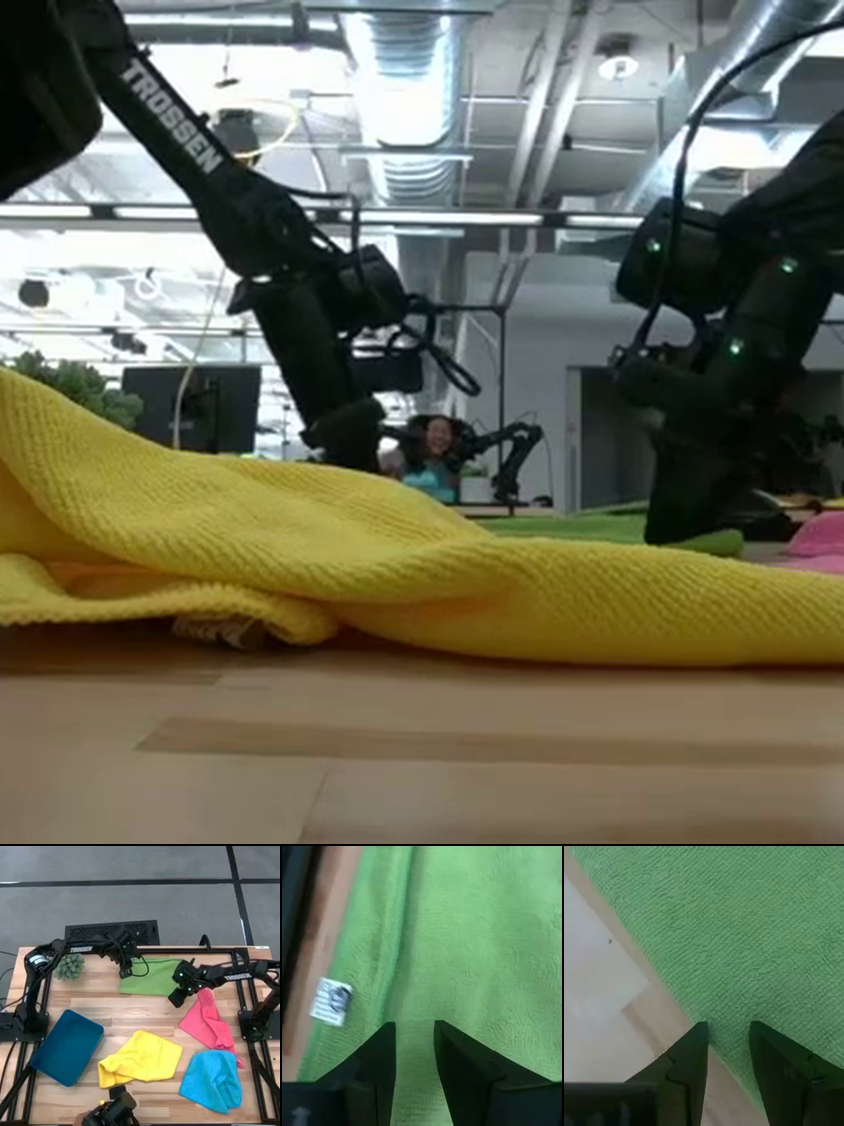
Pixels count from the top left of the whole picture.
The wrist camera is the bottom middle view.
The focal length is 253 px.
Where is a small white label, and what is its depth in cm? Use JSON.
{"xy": [330, 1001], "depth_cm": 12.7}
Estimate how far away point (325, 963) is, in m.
0.14
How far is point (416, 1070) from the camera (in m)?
0.12
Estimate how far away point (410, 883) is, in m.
0.13
